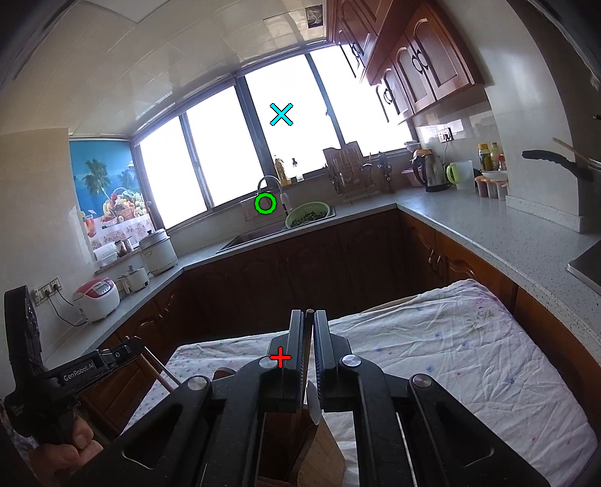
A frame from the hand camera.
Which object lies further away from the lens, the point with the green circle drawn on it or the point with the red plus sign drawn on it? The point with the green circle drawn on it
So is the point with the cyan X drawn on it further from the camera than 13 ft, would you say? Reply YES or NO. NO
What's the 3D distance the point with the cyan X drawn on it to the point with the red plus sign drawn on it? Approx. 6.9 ft
